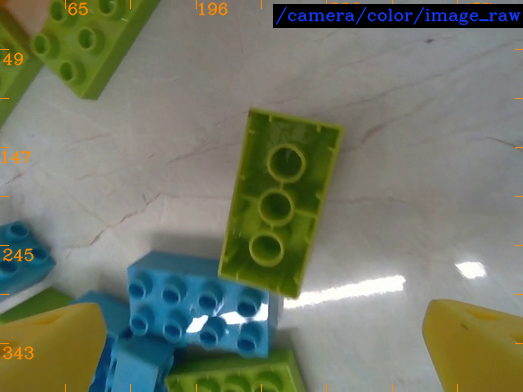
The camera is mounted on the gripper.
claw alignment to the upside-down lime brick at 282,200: 0.7 centimeters to the right / 2.0 centimeters up
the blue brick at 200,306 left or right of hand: left
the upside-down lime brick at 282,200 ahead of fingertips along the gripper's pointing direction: 3.7 centimeters
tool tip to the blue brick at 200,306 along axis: 2.8 centimeters
